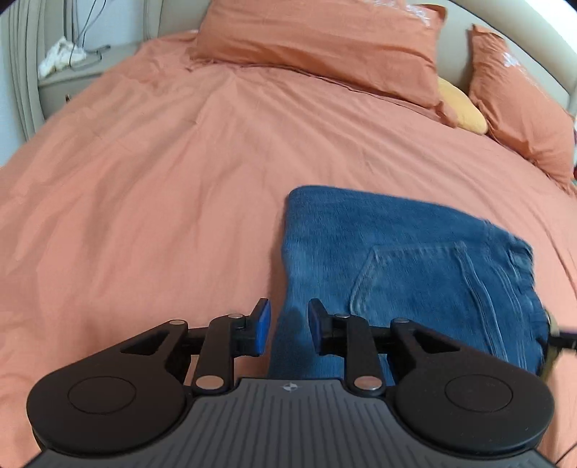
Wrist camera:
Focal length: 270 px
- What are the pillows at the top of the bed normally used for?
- Resting your head on
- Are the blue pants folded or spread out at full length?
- The blue pants are folded.
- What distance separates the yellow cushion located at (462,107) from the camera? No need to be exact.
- ~55 centimeters
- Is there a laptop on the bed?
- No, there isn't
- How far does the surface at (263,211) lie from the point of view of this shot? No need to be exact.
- ~27 centimeters
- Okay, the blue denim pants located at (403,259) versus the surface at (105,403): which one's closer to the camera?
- the surface at (105,403)
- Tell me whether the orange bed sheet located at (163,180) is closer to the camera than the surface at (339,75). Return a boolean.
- true
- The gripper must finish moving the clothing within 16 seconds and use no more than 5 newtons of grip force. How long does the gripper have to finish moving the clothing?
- It has 16 seconds to finish.
